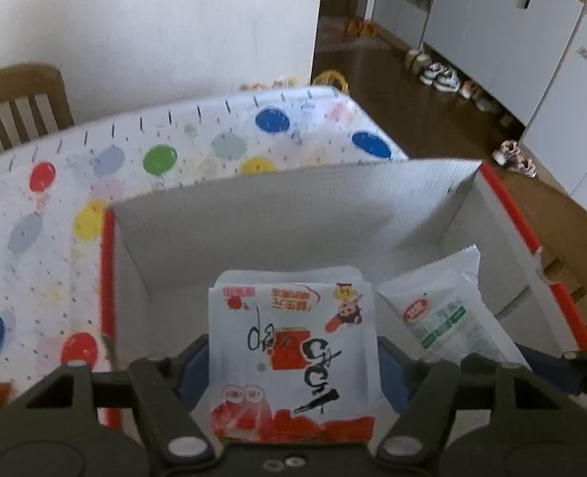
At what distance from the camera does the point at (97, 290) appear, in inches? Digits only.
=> 11.1
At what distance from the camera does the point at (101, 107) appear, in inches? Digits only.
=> 39.2
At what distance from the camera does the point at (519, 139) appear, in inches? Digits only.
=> 67.2
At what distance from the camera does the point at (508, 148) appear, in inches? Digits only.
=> 62.3
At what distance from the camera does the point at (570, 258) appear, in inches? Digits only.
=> 14.9
